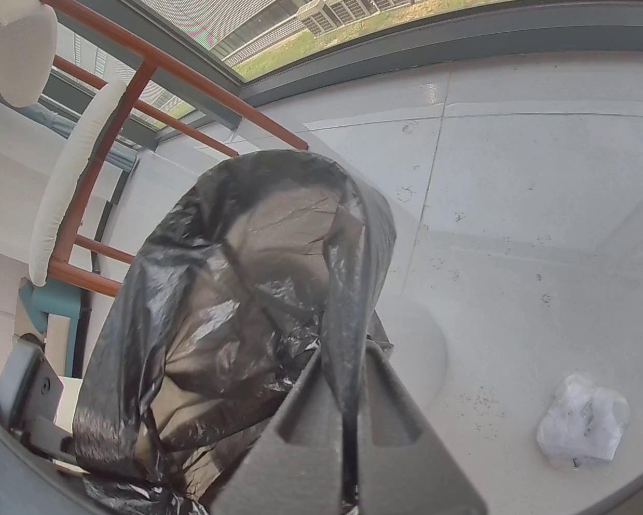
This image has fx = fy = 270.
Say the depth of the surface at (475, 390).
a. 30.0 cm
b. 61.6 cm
a
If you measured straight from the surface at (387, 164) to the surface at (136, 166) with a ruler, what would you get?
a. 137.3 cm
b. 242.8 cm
b
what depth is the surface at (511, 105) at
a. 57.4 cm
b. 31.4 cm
b
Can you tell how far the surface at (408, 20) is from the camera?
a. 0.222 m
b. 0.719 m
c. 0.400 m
c
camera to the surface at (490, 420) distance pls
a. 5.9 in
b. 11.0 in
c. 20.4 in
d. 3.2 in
b
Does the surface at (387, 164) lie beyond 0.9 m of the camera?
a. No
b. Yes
a
